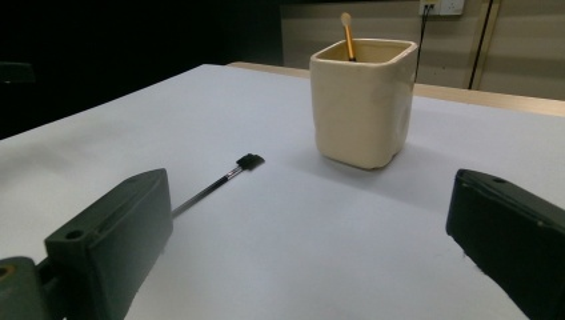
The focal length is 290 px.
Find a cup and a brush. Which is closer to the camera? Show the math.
Cup: at (363, 100), depth ≈ 25.1 cm
Brush: at (220, 179), depth ≈ 31.3 cm
Comparison: 25.1 < 31.3
Answer: cup
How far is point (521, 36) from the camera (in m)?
1.167
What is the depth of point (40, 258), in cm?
25.0
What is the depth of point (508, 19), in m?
1.165
